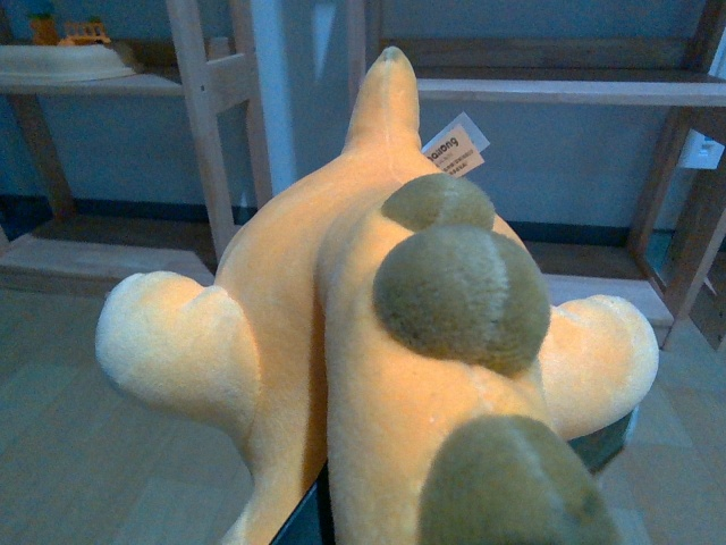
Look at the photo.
Distance of the spot at pixel (x=387, y=324) from the lens?
Answer:
Approximately 6.5 cm.
Is the camera closer to the spot at pixel (x=207, y=103) than to the spot at pixel (x=17, y=244)?
Answer:
Yes.
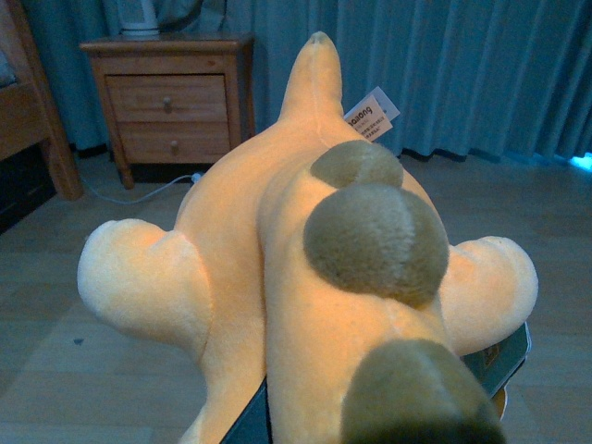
Distance of the spot at pixel (x=405, y=361) from the lens?
Answer:
Approximately 4.4 cm.
Is the camera closer to the spot at pixel (x=515, y=97) than to the spot at pixel (x=19, y=53)?
Answer:
No.
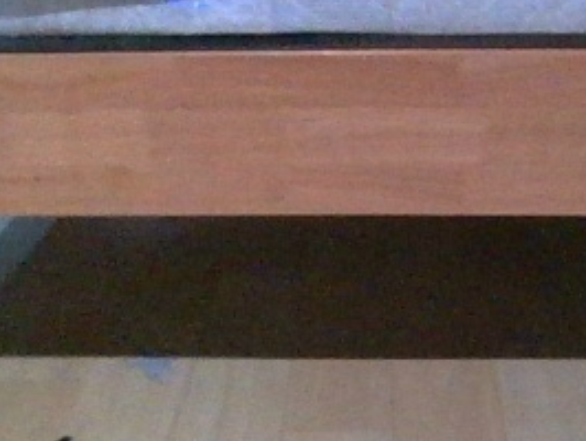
Distance of the spot at pixel (x=333, y=9) from the lens?
Answer:
Approximately 85.6 cm.
